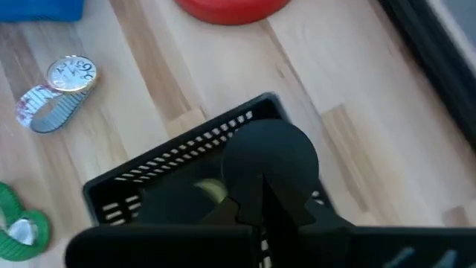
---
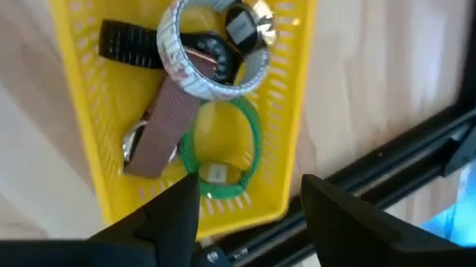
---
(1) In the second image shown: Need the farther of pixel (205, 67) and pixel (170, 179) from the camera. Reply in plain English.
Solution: In terms of distance to the camera, between pixel (205, 67) and pixel (170, 179) the larger belongs to pixel (170, 179).
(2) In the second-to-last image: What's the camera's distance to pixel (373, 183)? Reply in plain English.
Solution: The estimated depth of pixel (373, 183) from the camera is 204 mm.
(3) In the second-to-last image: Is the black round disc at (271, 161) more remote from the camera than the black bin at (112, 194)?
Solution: no
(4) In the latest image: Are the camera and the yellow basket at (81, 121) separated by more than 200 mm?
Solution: no
